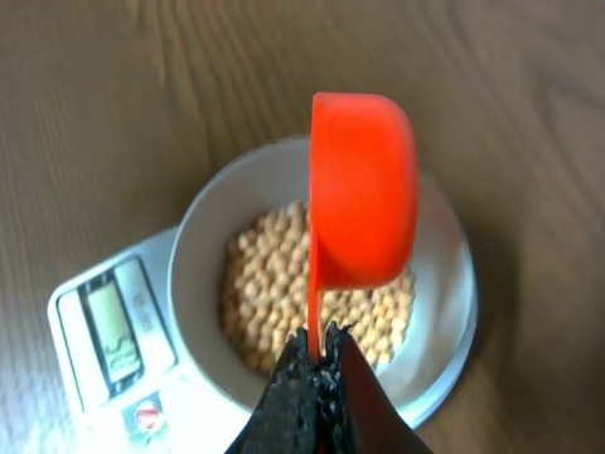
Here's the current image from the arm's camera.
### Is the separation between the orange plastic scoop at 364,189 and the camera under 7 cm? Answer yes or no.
No.

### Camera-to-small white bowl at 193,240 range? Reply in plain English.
In camera coordinates, the small white bowl at 193,240 has a depth of 17.7 cm.

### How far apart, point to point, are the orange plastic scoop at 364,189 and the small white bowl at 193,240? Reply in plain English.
The distance of the orange plastic scoop at 364,189 from the small white bowl at 193,240 is about 10.2 cm.

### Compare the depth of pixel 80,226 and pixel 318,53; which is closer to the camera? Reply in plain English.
Weighing pixel 80,226 against pixel 318,53 for camera distance, the nearer is pixel 80,226.

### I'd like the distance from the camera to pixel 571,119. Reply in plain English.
Pixel 571,119 sits 28.0 cm from the camera.

